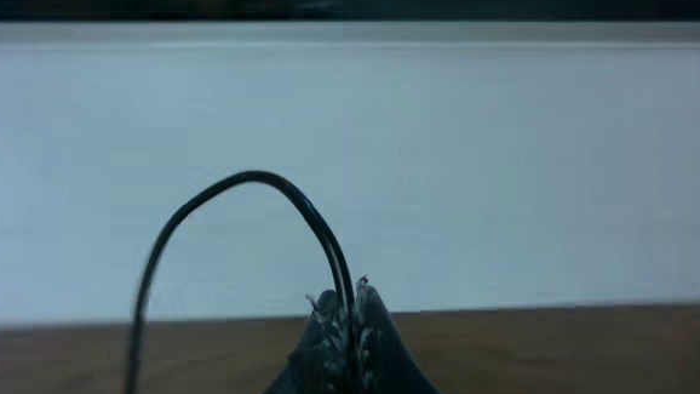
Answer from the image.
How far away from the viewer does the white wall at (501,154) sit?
It's roughly 481mm from the lens.
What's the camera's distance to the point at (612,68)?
455mm.
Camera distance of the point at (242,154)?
It's about 447mm away.
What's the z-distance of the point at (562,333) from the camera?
Approximately 544mm.
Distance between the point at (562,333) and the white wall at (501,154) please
~268mm
